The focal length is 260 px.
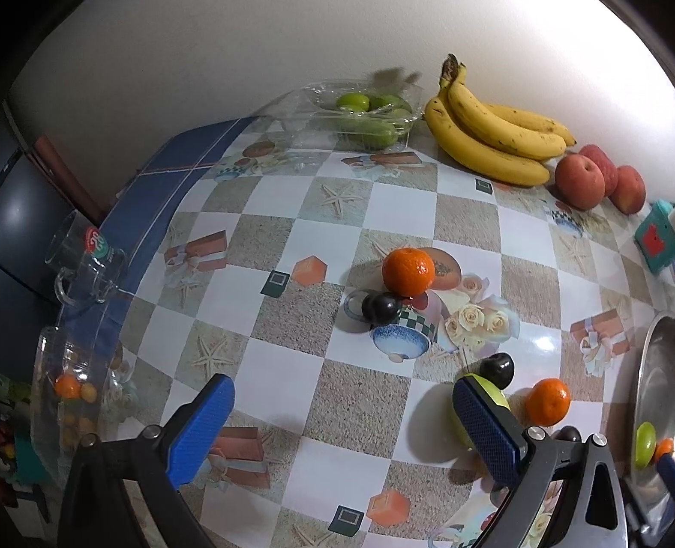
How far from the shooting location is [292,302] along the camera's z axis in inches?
8.57

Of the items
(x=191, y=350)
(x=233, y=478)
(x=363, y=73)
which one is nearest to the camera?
(x=233, y=478)

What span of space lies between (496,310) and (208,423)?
0.698 feet

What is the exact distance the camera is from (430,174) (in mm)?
270

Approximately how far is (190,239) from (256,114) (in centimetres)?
31.1

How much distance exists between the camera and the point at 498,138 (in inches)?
8.87

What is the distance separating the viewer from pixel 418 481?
13.4 cm

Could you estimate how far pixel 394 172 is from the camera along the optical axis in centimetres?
27.5

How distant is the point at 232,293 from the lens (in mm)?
231

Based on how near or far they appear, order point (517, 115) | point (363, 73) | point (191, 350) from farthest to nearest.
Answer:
point (363, 73)
point (517, 115)
point (191, 350)

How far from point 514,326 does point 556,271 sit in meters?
0.084

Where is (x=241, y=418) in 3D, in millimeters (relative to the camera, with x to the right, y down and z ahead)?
(-76, 111, 174)

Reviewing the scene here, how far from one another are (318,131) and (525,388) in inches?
14.22

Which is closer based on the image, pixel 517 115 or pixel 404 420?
pixel 404 420

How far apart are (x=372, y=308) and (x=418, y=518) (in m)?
0.162

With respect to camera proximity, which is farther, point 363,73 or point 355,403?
point 363,73

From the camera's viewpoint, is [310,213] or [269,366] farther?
[310,213]

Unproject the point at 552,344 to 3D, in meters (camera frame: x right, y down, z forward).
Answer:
(0.183, 0.055, 0.163)

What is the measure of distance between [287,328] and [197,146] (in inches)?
16.65

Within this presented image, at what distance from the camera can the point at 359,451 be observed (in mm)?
153

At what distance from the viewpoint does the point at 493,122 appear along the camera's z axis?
0.722ft

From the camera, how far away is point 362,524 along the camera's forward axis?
0.121 m

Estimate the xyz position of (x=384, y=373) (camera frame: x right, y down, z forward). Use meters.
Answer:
(0.034, 0.072, 0.180)
